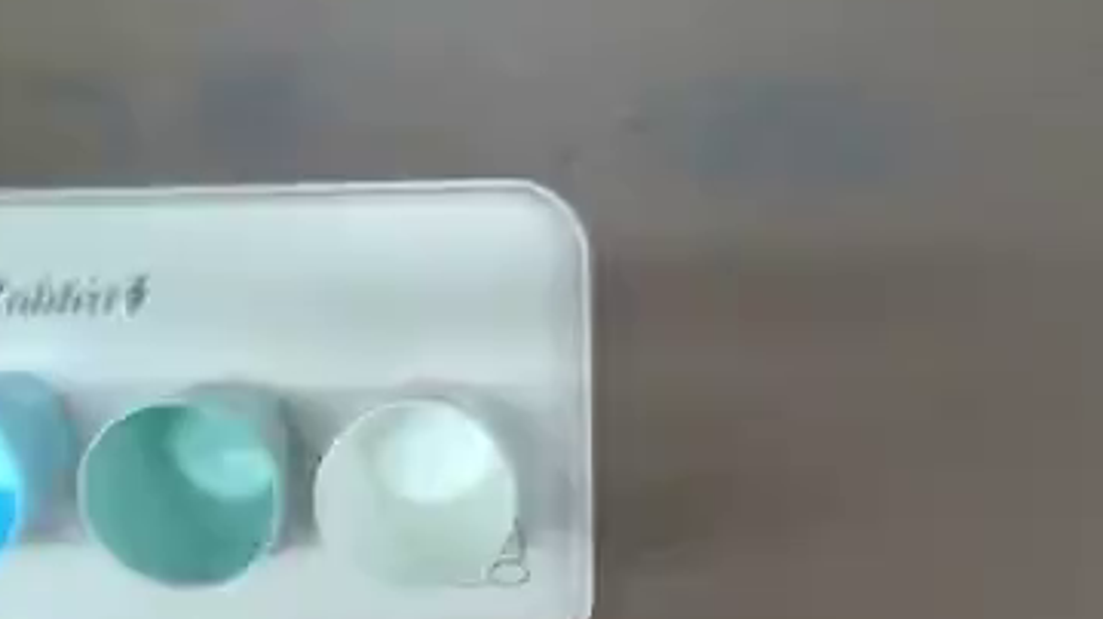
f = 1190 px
Relative to the photo, should the white cup at column 415, row 491 be pushed down or up so it arrives at the white rimmed tray at column 341, row 298?
A: down B: up
B: up
Locate the white cup at column 415, row 491 first; is the green cup at column 185, row 476 on its left or right side in the image?
A: left B: right
A: left
Is the green cup at column 185, row 476 narrower than 20cm or not?
A: No B: Yes
B: Yes
Judging by the image, which way, down or up, should the white rimmed tray at column 341, row 298 go to reach the green cup at column 185, row 476?
A: down B: up
A: down
is the white cup at column 415, row 491 narrow enough for a gripper opening of 4.9cm?
A: No B: Yes
A: No
Left or right: in which direction does the white rimmed tray at column 341, row 298 need to move to be horizontally centred, with the camera kept still?
A: right B: left
A: right
